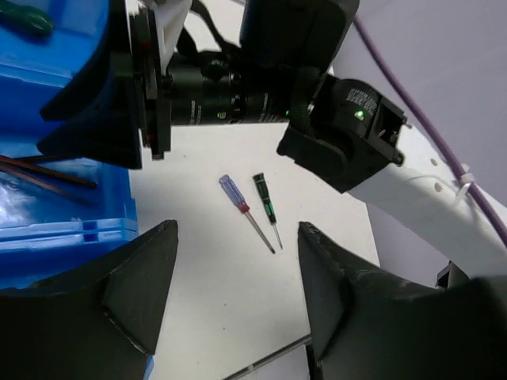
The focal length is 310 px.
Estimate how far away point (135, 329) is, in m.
0.098
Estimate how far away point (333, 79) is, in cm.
24.7
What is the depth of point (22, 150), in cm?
35.6
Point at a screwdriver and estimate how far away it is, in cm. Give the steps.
Location: (227, 185)
Edges: (222, 177), (273, 253)
Apparent span = sqrt((273 - 222)^2 + (253 - 177)^2) = 92 px
Physical span: about 16.9 cm
Distance = focal length * physical span / apparent span = 310 * 16.9 / 92 = 56.9 cm
